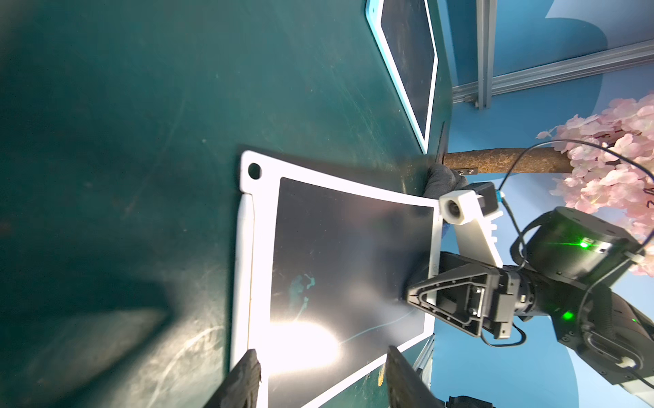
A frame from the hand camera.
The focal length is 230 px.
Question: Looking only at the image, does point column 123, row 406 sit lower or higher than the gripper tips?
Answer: Lower.

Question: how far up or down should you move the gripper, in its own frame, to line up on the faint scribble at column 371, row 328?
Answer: Down by 99 mm.

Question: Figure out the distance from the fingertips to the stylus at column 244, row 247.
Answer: 60 mm.

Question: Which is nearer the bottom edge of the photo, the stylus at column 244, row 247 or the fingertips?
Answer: The fingertips.

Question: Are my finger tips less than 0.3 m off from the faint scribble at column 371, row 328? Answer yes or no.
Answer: Yes

